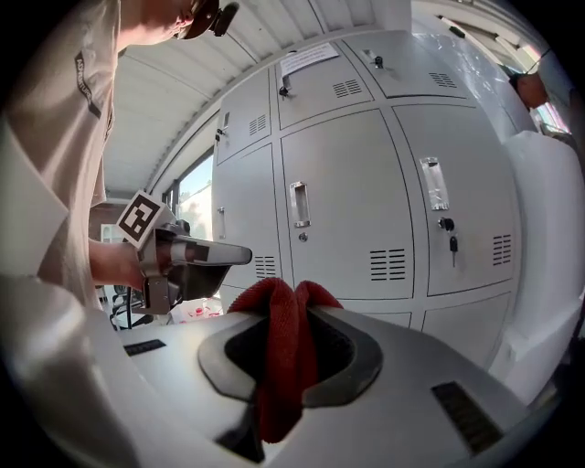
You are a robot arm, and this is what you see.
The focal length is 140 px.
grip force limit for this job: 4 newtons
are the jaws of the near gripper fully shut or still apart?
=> closed around something, not fully shut
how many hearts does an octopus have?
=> three
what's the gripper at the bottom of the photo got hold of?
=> it's holding a piece of red fabric.
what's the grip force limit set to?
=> 4 newtons
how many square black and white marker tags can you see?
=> just one
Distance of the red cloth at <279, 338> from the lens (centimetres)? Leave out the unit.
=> 7.3
